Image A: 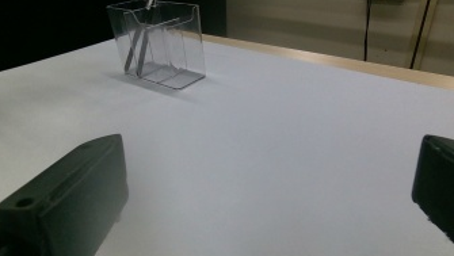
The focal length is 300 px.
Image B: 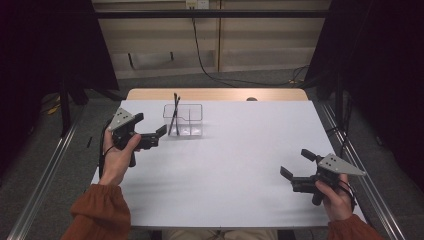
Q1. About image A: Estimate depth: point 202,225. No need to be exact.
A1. 210 mm or so.

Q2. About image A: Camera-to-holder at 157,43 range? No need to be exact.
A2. It's roughly 379 mm from the lens.

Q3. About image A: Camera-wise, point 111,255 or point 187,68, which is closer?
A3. Point 111,255 is closer.

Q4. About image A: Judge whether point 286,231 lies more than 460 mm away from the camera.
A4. No

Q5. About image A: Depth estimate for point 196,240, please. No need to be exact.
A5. About 200 mm from the camera.

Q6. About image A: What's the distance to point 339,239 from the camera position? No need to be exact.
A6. It's 190 mm away.

